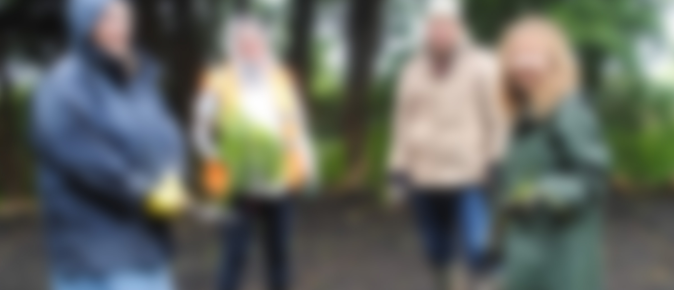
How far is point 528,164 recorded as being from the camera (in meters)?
4.00

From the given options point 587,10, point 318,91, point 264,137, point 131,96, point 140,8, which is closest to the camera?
point 131,96

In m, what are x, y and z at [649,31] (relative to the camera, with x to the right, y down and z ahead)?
(2.67, -0.97, 10.23)

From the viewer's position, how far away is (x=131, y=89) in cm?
387

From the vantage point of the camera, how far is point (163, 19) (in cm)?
1186

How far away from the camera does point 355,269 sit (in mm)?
8507

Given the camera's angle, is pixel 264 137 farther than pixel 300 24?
No

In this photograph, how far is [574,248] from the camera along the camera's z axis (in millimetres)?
3982

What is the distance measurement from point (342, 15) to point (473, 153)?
8.18m

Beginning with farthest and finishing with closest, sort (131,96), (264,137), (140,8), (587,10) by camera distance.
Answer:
(140,8) > (587,10) > (264,137) > (131,96)

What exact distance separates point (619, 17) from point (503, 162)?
6022 mm

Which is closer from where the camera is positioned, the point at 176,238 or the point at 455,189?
the point at 455,189

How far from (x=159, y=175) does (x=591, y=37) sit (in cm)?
639

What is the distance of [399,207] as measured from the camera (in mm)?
10836

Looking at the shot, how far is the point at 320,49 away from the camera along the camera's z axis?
47.4ft

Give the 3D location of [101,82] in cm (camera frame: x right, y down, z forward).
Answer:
(-74, -19, 377)

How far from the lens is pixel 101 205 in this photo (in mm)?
3787

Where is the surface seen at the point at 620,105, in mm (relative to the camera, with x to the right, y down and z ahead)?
(2962, -412, 12491)

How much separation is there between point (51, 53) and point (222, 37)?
177cm

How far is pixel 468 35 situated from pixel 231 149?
480 cm

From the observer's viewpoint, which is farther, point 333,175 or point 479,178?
point 333,175

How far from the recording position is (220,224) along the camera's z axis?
22.0 ft

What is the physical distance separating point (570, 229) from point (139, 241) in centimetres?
141
